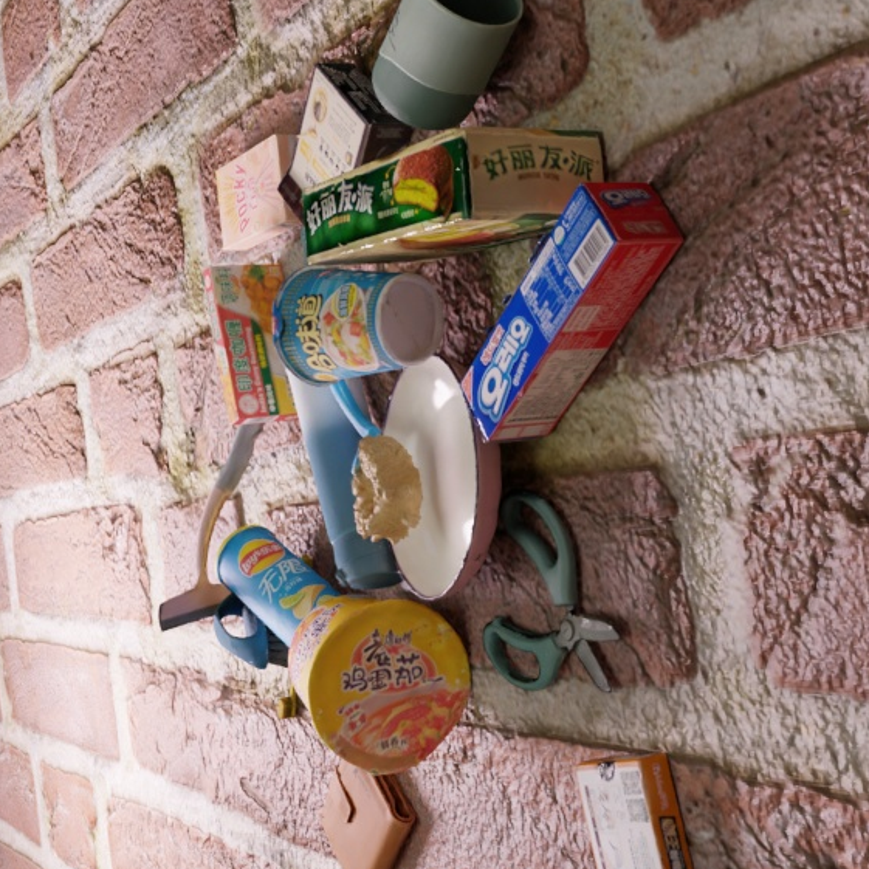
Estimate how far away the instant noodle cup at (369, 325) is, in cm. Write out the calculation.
Endpoints: (272, 324), (444, 324)
Real size ≈ 13.3 cm
Apparent size = 444 − 272 = 172 px
Focal length ≈ 1420 px
Depth = focal length × real size ÷ apparent size = 1420 × 13.3 ÷ 172 = 109.8 cm
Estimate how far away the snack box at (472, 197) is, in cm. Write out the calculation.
Endpoints: (302, 216), (605, 165)
Real size ≈ 22.1 cm
Apparent size = √((605 − 302)² + (216 − 165)²) = 307 px
Depth = focal length × real size ÷ apparent size = 1420 × 22.1 ÷ 307 = 102.2 cm
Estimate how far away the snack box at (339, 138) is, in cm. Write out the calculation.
Endpoints: (287, 204), (411, 128)
Real size ≈ 12.4 cm
Apparent size = √((411 − 287)² + (204 − 128)²) = 145 px
Depth = focal length × real size ÷ apparent size = 1420 × 12.4 ÷ 145 = 121.4 cm
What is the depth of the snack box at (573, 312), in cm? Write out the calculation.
Endpoints: (654, 187), (482, 436)
Real size ≈ 20.2 cm
Apparent size = √((654 − 482)² + (436 − 187)²) = 303 px
Depth = focal length × real size ÷ apparent size = 1420 × 20.2 ÷ 303 = 94.7 cm
